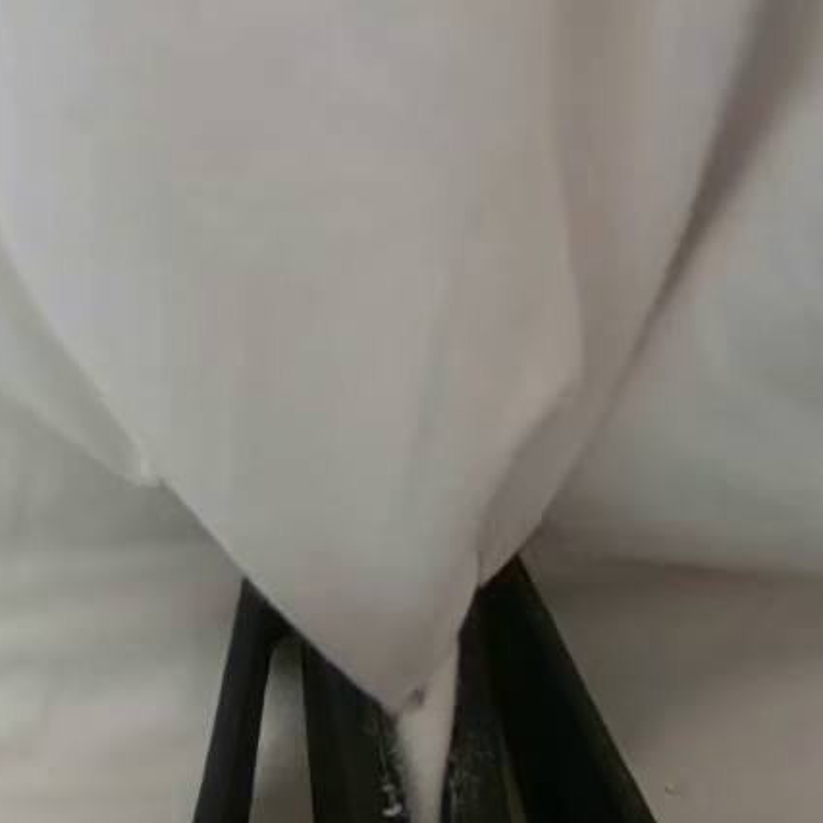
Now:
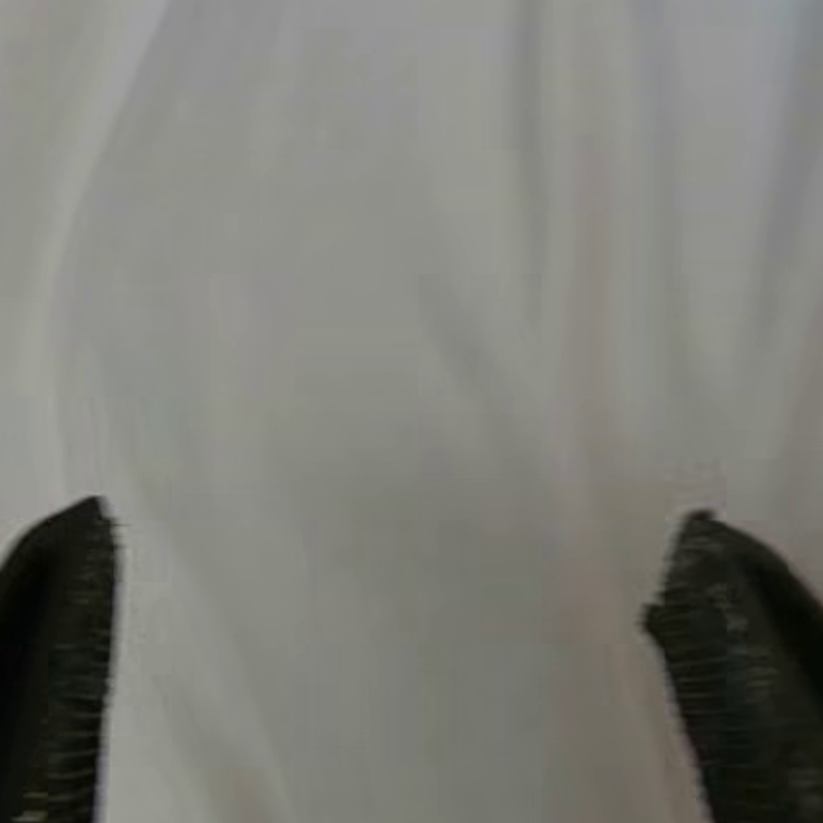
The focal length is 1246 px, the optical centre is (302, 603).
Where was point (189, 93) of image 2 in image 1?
out of view
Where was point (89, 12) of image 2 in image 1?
out of view
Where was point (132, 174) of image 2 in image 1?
out of view
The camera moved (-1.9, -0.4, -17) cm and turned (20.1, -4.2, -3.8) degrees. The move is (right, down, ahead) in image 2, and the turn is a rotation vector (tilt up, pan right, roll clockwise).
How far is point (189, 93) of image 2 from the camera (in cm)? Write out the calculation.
Match in image 1: out of view, so can't triangulate
Depth by eye ~ 23.0 cm
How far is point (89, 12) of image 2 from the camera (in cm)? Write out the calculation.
Match in image 1: out of view, so can't triangulate
Depth by eye ~ 24.8 cm
